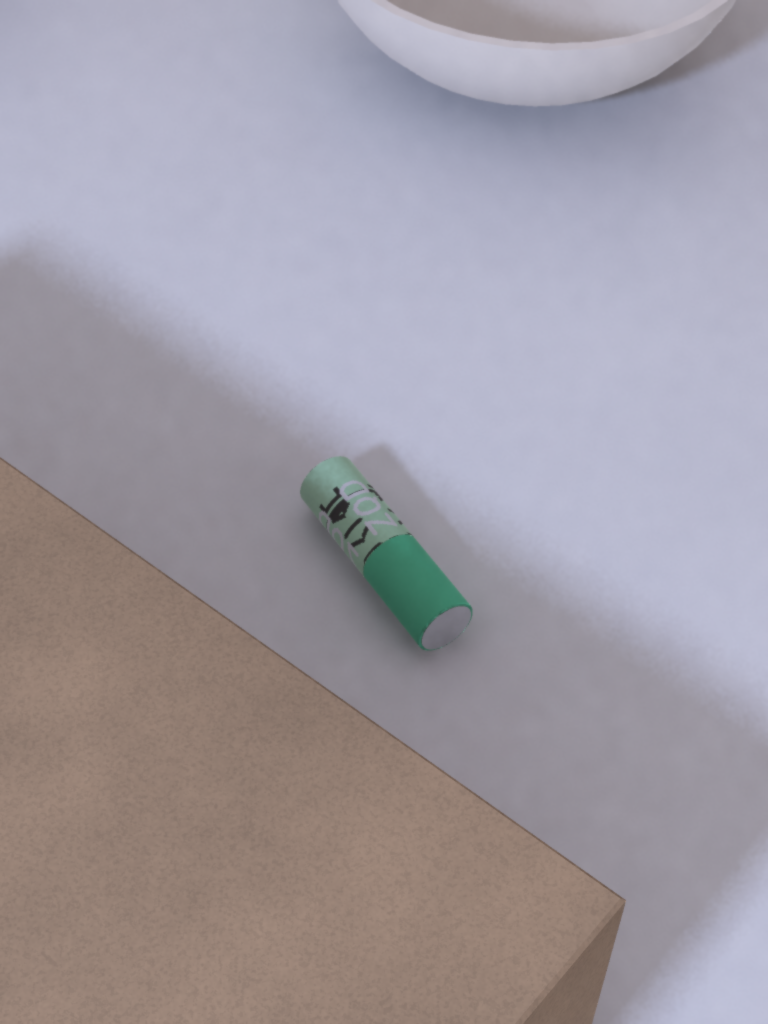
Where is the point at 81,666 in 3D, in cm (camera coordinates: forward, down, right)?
(34.0, 2.7, -5.4)

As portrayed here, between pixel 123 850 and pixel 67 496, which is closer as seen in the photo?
pixel 123 850

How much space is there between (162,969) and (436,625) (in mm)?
129

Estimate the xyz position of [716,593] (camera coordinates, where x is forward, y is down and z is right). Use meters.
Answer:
(0.435, 0.018, 0.075)

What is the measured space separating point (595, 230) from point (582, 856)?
0.191 metres

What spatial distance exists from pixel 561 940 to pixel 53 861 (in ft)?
0.274

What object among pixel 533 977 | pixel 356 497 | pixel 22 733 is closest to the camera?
pixel 533 977

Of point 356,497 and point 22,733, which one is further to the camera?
point 356,497

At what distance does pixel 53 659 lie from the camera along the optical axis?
34.1cm

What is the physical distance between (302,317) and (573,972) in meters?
0.221

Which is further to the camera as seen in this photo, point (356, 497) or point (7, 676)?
point (356, 497)

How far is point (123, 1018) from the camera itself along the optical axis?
29.7 cm

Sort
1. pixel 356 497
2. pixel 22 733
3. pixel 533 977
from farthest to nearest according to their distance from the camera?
pixel 356 497, pixel 22 733, pixel 533 977

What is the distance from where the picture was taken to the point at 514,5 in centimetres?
57.1

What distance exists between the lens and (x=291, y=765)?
328 millimetres

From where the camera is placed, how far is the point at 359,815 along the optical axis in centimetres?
32.3

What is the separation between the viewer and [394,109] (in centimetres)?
54.3

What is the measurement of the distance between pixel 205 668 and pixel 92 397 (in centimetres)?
14.3

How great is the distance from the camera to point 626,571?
43.8cm

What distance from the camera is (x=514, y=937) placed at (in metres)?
0.309

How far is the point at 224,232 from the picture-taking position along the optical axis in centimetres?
50.7

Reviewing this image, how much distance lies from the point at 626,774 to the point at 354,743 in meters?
0.092

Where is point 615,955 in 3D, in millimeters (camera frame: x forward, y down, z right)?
(376, 87, 45)
